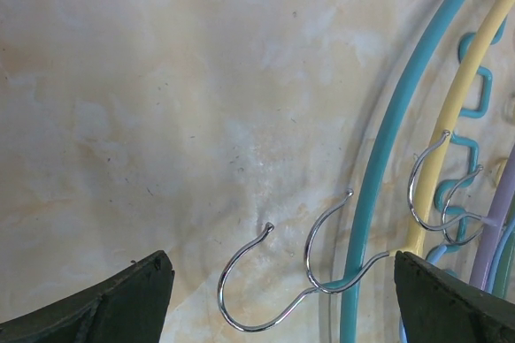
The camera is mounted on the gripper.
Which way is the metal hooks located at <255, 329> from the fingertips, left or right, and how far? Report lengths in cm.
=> 1.5 cm to the left
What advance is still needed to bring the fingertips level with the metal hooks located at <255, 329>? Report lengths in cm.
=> 0.6 cm
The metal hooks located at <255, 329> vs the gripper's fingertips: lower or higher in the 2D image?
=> lower
